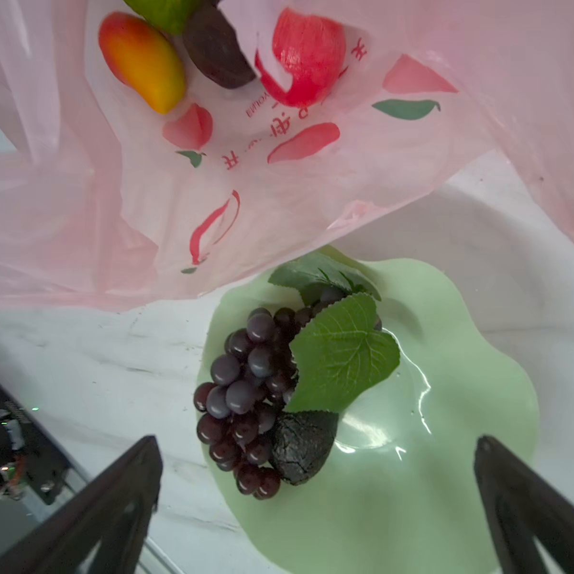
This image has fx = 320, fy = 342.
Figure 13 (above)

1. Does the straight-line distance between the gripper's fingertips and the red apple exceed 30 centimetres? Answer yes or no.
no
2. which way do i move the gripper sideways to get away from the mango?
right
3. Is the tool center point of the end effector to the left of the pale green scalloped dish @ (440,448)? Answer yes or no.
yes
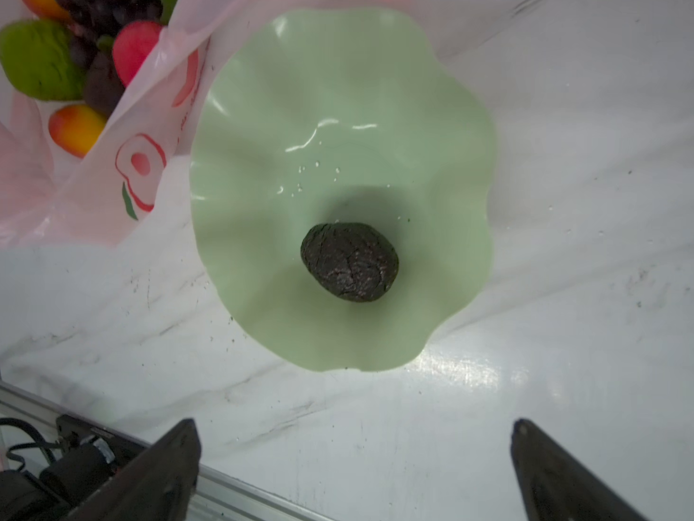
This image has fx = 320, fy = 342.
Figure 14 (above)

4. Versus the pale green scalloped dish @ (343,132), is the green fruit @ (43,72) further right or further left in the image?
left
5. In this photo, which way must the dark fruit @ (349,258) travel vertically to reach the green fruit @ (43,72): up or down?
up
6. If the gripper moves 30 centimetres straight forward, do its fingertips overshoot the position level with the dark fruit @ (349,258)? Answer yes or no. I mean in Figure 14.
yes
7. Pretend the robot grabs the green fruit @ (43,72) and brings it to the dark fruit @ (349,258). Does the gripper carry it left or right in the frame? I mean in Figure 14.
right
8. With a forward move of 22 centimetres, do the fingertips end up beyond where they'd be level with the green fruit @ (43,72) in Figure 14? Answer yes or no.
no
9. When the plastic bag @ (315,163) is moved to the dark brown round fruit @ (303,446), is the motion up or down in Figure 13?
down
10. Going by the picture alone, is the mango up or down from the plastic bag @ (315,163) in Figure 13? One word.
up
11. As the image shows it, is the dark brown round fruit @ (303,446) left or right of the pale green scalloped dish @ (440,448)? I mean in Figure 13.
left
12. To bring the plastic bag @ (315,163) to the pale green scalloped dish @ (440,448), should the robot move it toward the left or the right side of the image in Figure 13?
right
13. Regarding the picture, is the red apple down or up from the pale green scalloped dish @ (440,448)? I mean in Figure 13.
up
